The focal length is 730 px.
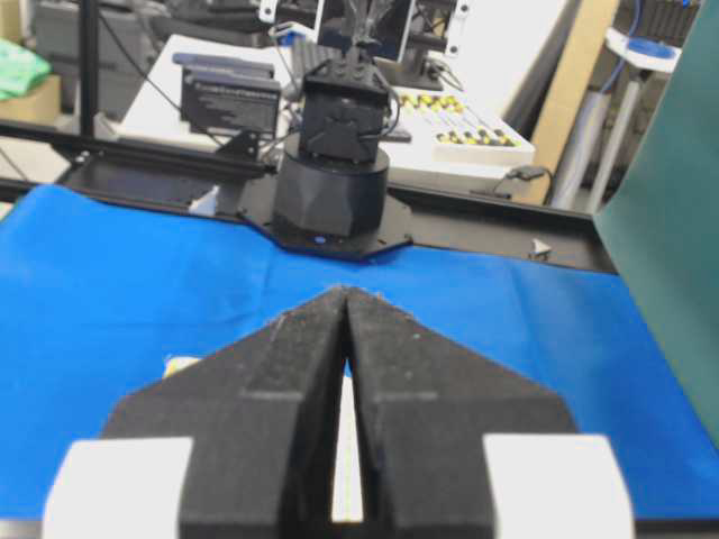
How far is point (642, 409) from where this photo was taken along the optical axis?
0.61 metres

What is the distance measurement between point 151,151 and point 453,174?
1.404 ft

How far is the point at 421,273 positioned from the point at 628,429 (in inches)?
10.35

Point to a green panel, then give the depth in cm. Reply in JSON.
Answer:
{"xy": [670, 213], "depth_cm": 65.5}

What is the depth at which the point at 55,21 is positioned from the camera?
2.44m

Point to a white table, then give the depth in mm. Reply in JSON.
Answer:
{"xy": [153, 110], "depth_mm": 1092}

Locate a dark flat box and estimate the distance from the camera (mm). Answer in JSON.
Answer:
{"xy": [230, 94], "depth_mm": 1035}

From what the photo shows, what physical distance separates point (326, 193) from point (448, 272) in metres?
0.16

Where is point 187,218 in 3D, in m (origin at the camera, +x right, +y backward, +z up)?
(-0.178, -0.774, 0.065)

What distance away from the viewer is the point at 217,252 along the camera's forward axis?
0.72 m

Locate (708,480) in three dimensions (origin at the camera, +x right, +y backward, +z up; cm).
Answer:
(26.2, -54.1, -14.9)

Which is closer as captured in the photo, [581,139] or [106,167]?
[106,167]

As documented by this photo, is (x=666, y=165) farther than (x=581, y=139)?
No

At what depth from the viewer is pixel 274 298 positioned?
2.168ft

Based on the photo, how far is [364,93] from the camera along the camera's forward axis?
65.6cm

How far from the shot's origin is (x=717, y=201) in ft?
1.93

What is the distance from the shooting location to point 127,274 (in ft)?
2.17

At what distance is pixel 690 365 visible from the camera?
2.023 ft

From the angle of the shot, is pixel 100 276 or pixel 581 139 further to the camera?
pixel 581 139

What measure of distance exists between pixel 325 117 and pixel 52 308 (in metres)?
0.29
